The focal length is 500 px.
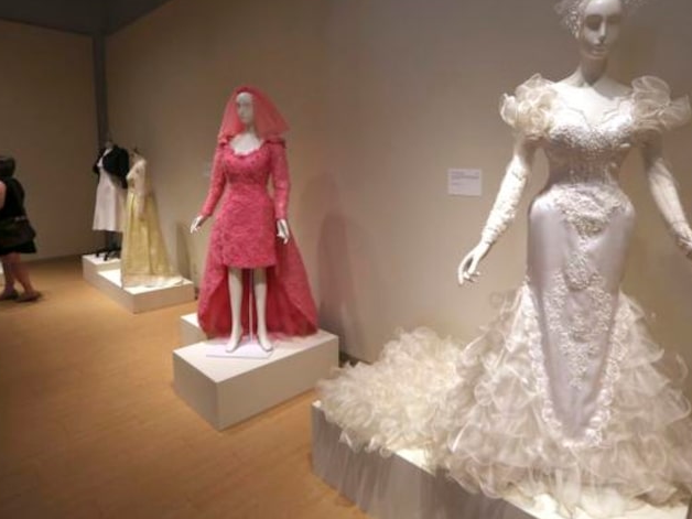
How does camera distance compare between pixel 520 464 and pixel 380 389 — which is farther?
pixel 380 389

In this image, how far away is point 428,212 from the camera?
264cm

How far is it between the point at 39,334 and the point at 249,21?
286 centimetres

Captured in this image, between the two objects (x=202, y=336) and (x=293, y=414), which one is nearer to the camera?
(x=293, y=414)

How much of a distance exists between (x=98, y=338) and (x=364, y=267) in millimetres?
2182

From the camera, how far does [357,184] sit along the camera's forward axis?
3060 millimetres

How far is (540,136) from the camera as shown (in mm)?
1471

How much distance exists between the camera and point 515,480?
59.7 inches

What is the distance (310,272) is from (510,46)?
2027mm

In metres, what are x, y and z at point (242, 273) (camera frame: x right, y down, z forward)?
(-0.60, 0.08, 3.01)

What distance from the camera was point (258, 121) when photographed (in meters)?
2.80

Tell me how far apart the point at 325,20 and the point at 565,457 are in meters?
2.75

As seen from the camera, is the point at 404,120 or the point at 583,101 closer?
the point at 583,101

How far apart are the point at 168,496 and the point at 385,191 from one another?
183cm

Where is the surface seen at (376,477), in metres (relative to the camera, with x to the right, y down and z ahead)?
(0.12, 0.84, 1.92)

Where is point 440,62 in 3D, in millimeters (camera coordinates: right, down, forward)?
(476, -990, 2444)

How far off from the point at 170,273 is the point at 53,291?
4.08 feet

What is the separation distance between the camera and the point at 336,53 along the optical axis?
9.95 ft

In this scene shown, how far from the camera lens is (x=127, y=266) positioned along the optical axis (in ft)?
15.4

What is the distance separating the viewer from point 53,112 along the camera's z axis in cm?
647

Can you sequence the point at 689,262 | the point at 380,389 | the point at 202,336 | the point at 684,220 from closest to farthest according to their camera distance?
1. the point at 684,220
2. the point at 689,262
3. the point at 380,389
4. the point at 202,336

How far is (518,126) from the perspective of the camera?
4.94 ft

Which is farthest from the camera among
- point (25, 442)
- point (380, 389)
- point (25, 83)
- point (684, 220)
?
point (25, 83)
